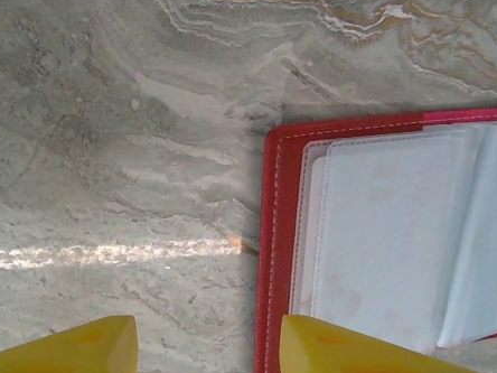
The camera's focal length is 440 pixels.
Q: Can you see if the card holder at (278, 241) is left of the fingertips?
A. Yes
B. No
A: B
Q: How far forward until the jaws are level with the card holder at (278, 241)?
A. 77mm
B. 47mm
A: B
